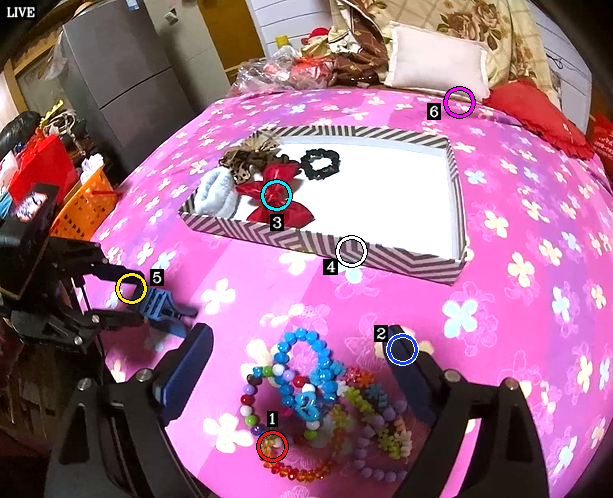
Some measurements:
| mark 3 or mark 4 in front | Mark 4 |
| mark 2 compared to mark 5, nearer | Mark 2 |
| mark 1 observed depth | 131 mm |
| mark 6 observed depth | 396 mm |
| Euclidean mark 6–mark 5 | 819 mm |
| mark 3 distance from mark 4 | 124 mm |
